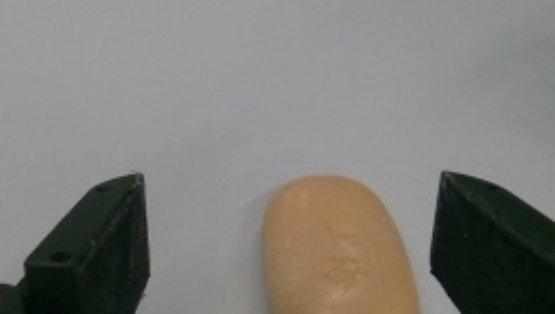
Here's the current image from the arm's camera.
the soap at (340, 280) distance from viewpoint	17.0 cm
distance camera to pixel (9, 82)	26.8 cm
farther from camera (pixel (547, 37) vs pixel (263, 121))	pixel (547, 37)
Euclidean the soap at (340, 280)–pixel (65, 91)	19.3 cm
viewer distance to pixel (536, 95)	28.7 cm
pixel (297, 220) camera range	18.8 cm
measured distance pixel (293, 130) to pixel (536, 95)	14.9 cm
measured depth of pixel (65, 91)	26.5 cm
